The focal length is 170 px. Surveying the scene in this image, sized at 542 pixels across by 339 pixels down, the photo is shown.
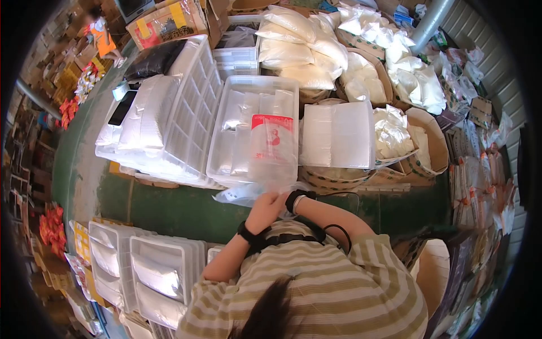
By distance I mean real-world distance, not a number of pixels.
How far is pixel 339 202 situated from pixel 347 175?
410mm

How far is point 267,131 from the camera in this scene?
0.764m

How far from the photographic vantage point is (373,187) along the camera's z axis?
123.2cm

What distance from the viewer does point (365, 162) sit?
807mm

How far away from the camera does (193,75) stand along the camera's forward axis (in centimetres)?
54.9

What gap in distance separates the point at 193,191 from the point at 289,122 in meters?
0.987

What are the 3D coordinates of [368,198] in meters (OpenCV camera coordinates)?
(0.915, 0.281, 1.352)

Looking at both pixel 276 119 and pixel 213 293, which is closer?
pixel 213 293

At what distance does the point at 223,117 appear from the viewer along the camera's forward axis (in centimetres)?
86.3

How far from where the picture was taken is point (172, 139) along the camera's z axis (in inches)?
19.76

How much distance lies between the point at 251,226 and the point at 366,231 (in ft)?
0.819

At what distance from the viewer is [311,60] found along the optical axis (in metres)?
0.887

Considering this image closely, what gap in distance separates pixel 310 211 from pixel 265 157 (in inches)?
13.72

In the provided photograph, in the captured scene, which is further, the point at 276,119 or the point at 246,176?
the point at 276,119

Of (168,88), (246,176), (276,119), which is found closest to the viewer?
(168,88)

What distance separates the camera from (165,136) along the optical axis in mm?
435

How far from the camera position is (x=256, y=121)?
802 millimetres

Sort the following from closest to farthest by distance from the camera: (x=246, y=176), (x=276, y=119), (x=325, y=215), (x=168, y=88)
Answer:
(x=325, y=215), (x=168, y=88), (x=246, y=176), (x=276, y=119)

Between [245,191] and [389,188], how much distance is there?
133.0cm

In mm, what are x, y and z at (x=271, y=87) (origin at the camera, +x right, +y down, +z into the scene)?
(24, -475, 961)

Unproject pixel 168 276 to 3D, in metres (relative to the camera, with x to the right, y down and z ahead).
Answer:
(-0.505, 0.557, 0.651)

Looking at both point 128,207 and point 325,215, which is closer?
point 325,215

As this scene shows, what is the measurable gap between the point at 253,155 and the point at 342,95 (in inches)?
32.21
